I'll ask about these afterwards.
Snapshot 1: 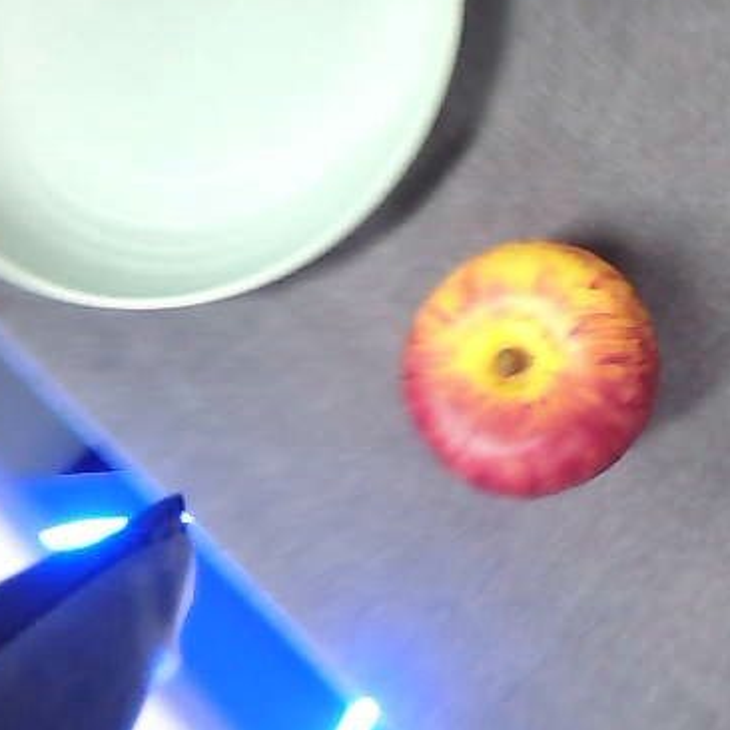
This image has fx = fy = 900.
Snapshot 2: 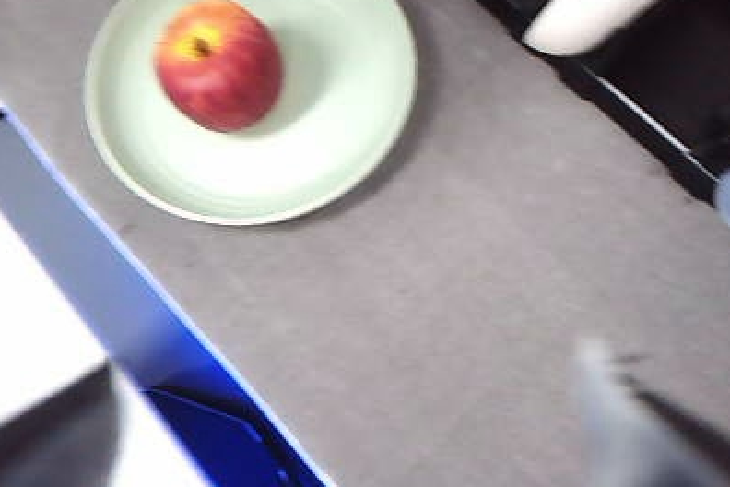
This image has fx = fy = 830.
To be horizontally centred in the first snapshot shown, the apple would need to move left.
